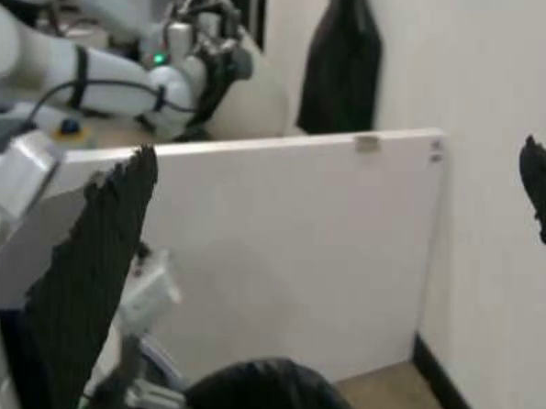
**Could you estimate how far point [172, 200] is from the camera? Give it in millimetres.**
670 millimeters.

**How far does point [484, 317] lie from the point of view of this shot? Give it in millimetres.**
767 millimeters.

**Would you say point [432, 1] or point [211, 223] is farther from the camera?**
Point [432, 1].

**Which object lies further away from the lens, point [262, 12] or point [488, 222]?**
Point [262, 12].

